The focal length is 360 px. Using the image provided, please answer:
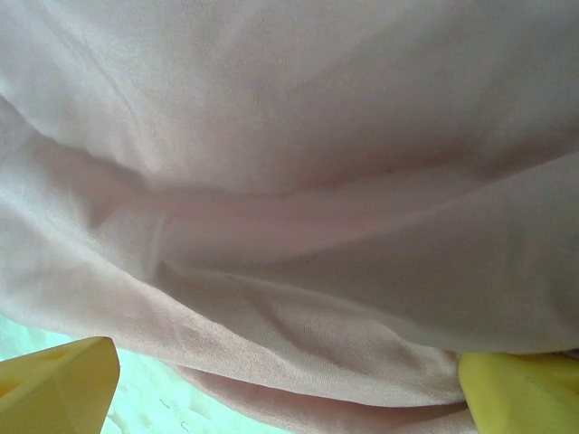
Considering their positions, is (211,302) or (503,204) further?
(211,302)

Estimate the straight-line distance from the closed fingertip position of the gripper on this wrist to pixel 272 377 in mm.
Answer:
34

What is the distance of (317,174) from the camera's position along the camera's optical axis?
12.4 cm

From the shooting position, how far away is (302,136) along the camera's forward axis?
124 millimetres

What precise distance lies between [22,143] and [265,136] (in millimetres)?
158

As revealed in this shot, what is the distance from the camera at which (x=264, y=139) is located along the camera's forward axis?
0.132m

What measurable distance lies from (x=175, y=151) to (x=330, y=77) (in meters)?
0.077

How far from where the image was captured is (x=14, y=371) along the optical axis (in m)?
0.072

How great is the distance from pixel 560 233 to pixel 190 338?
12.3cm

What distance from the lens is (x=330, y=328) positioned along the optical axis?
0.362ft

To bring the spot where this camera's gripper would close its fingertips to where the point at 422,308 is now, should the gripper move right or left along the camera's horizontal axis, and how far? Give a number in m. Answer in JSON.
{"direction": "right", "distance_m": 0.035}

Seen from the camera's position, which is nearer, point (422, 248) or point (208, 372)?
point (422, 248)

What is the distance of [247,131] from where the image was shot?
0.135m

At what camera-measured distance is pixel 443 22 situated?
3.67 inches

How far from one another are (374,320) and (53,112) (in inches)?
7.56

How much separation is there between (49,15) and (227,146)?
11.1cm

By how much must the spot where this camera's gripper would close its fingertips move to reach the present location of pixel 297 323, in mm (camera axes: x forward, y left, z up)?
(21, -2, 2)

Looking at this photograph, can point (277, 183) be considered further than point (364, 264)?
Yes

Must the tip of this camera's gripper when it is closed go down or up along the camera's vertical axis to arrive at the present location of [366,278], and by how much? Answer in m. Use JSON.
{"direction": "up", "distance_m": 0.019}

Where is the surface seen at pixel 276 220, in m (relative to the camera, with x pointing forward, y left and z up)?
(0.127, 0.005, 0.000)

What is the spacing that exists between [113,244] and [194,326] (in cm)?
5.9

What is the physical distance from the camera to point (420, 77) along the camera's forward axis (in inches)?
3.94

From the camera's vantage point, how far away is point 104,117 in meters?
0.171

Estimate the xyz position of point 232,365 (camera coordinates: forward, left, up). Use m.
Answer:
(0.129, 0.021, -0.053)

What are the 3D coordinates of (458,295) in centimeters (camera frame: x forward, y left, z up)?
(9.0, -4.3, -1.9)
